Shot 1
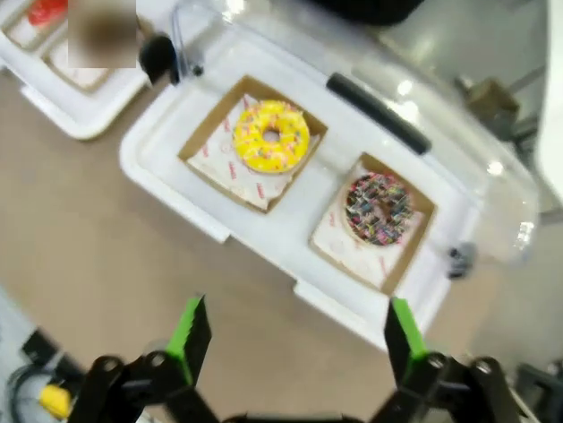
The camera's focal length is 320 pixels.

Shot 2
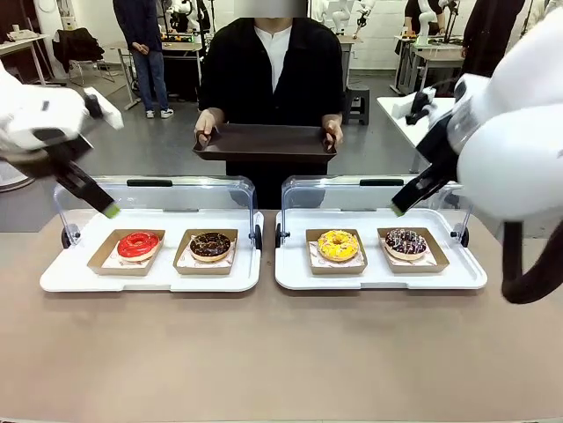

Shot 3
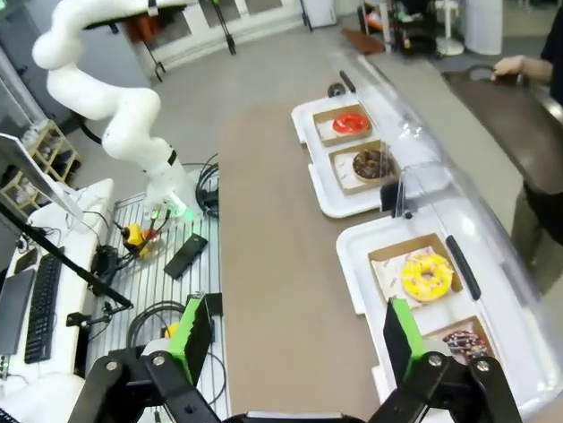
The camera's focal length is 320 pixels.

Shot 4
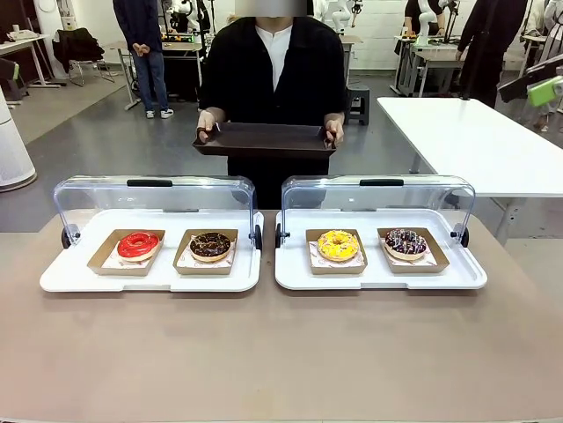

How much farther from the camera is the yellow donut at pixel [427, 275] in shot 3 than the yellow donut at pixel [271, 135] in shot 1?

137 mm

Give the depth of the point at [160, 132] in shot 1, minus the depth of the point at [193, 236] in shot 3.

-564 mm

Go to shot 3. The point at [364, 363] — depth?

Approx. 494 mm

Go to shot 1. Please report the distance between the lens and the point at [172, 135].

Approx. 398 mm

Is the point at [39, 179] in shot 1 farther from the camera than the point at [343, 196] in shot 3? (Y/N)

N

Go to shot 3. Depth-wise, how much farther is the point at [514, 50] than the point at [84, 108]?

Approx. 1866 mm

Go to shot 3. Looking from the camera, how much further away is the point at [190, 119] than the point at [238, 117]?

Approx. 1826 mm

